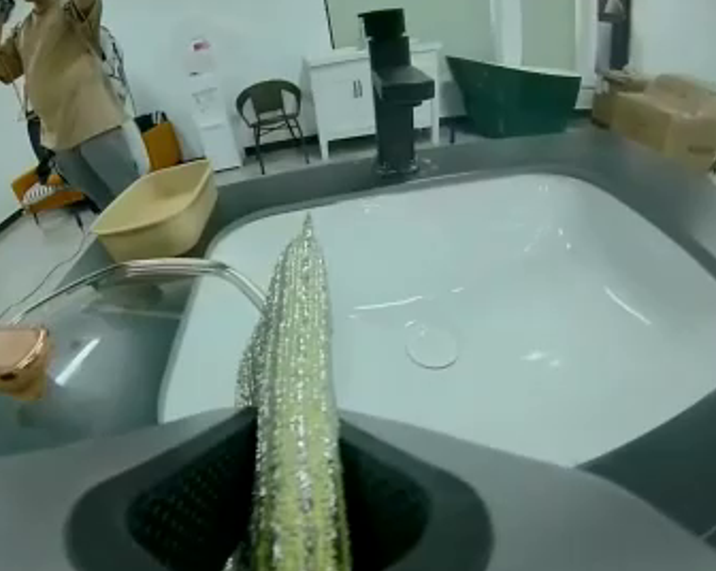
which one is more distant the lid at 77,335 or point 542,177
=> point 542,177
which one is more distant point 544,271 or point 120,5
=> point 120,5
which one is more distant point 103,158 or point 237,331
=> point 103,158
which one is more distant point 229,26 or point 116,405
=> point 229,26
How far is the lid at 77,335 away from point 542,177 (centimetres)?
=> 51.6
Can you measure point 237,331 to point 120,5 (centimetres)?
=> 339.5
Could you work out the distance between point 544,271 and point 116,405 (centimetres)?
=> 34.0
